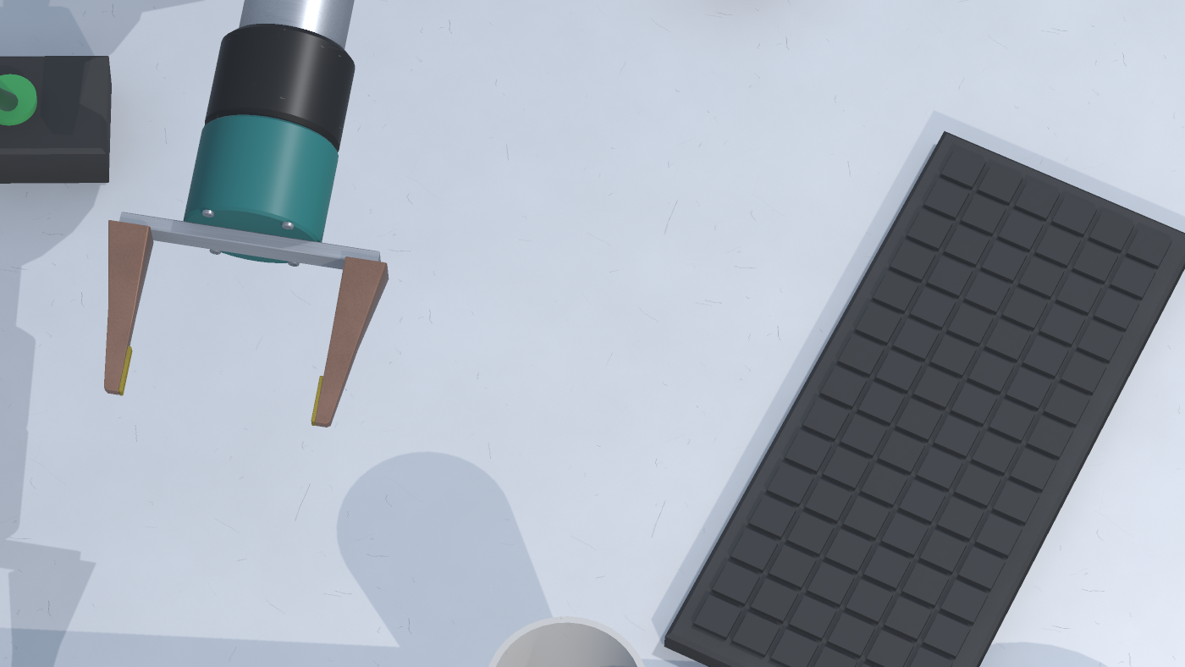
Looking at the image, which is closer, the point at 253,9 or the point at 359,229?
the point at 253,9

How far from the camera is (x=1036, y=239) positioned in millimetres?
2469

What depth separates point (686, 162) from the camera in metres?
2.503

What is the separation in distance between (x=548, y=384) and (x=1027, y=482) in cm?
22.6

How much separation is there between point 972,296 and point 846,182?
92 millimetres

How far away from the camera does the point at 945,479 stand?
239.9 centimetres

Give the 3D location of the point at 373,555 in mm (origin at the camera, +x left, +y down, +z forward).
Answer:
(99, 100, 2392)

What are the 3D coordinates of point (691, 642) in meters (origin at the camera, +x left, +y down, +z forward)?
(-0.044, 0.138, 2.358)

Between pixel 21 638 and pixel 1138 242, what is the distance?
1.799 ft

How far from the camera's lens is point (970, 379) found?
7.963 feet

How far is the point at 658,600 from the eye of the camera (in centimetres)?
238.4

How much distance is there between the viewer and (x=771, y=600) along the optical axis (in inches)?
93.14

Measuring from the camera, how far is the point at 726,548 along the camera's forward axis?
2382 millimetres

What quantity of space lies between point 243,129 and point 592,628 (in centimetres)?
26.0

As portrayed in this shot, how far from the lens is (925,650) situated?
7.726ft

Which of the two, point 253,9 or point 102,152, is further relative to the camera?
point 102,152

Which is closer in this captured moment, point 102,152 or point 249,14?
point 249,14
